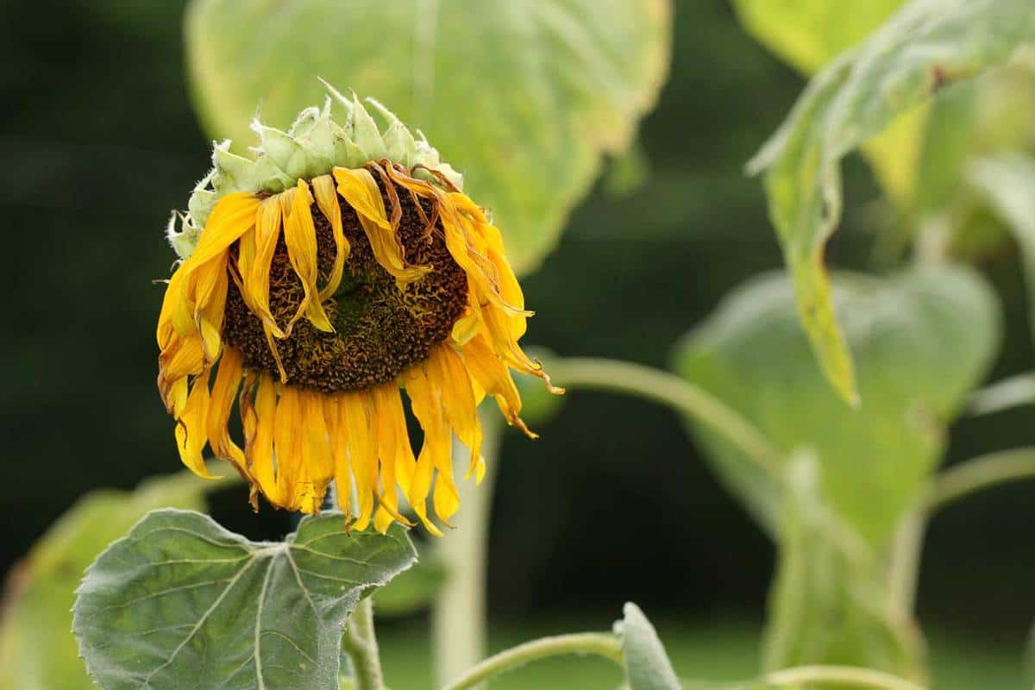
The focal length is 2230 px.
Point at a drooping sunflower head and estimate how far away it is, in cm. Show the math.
Location: (337, 319)
Opposite edges: (312, 108), (366, 527)
Size in the image = sqrt((366 - 312)^2 + (527 - 108)^2) = 422 px
Actual size: about 14.4 cm
Depth = focal length * actual size / size in the image = 2230 * 14.4 / 422 = 76.1 cm
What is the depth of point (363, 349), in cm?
77.6
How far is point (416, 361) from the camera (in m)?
0.79
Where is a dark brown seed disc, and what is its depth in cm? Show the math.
Location: (355, 307)
Opposite edges: (243, 353), (459, 266)
Size in the image = sqrt((459 - 243)^2 + (353 - 266)^2) = 233 px
Actual size: about 8.1 cm
Depth = focal length * actual size / size in the image = 2230 * 8.1 / 233 = 77.5 cm
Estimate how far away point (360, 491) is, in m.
0.76
